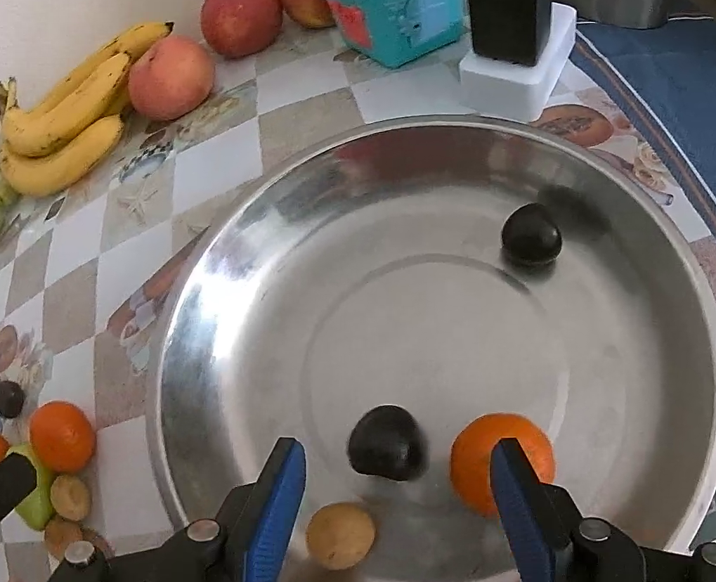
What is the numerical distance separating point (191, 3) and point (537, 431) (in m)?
0.461

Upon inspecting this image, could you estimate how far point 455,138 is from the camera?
190 millimetres

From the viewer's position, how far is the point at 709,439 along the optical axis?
0.336 feet

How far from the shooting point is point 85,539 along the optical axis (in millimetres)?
177

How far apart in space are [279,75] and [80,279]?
0.680 feet

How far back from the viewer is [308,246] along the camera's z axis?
0.211 m

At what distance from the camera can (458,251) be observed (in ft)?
0.635

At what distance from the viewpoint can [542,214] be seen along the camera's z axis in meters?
0.168

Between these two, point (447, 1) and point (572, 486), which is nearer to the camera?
point (572, 486)

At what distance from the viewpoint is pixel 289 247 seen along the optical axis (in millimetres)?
210

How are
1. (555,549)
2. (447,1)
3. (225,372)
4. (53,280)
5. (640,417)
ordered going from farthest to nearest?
(53,280) → (447,1) → (225,372) → (640,417) → (555,549)

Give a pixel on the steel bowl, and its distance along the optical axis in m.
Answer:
(200, 305), 0.189 m

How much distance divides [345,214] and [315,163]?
0.097 feet

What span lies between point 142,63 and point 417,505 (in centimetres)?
35.3

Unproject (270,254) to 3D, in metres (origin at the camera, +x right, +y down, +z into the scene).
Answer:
(-0.043, -0.018, 0.207)

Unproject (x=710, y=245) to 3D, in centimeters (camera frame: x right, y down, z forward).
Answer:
(17.3, -2.8, 16.0)

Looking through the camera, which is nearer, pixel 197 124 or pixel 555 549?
pixel 555 549

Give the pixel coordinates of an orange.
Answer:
(486, 443)

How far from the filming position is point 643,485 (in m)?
0.121
